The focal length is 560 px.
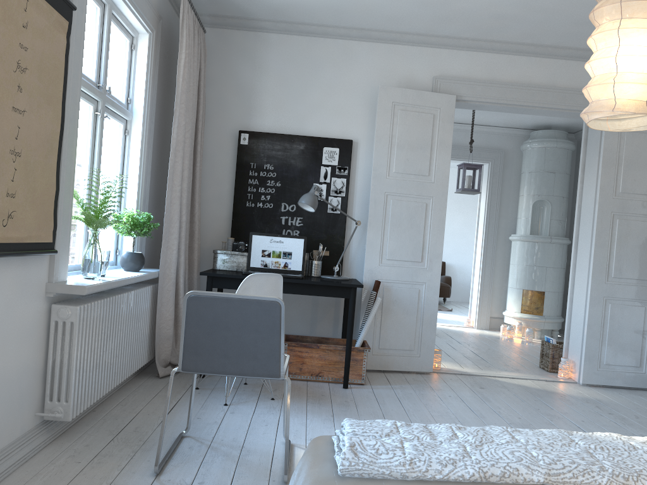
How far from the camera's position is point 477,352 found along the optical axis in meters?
5.96

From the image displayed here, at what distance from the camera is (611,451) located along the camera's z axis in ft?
4.27

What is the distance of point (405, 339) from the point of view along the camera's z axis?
466cm

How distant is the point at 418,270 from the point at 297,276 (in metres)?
1.16

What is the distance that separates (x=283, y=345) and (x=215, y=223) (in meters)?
2.52

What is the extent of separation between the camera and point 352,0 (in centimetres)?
411

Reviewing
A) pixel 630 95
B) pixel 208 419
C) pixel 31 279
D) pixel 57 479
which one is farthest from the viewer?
pixel 208 419

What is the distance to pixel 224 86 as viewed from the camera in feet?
15.4

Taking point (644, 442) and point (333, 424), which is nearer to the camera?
point (644, 442)

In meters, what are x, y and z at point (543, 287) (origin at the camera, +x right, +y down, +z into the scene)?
(2.83, 0.44, 7.23)

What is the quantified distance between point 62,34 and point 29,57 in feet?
1.10

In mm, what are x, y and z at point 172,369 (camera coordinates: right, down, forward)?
(-1082, 832, 4004)

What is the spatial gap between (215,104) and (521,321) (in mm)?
4865

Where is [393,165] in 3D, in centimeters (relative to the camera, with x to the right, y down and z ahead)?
(57, -71, 460)

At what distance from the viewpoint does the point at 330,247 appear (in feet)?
15.4

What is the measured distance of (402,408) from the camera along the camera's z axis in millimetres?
3642

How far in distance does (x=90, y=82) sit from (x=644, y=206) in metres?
4.35

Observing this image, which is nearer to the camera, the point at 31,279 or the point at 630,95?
the point at 630,95

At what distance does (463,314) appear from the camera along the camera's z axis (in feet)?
31.2

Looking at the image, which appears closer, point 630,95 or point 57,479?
point 630,95

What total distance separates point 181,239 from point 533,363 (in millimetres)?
3703

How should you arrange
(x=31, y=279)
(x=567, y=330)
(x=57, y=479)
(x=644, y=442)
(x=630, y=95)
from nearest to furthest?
(x=644, y=442) < (x=630, y=95) < (x=57, y=479) < (x=31, y=279) < (x=567, y=330)

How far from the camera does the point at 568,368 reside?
4.91 metres
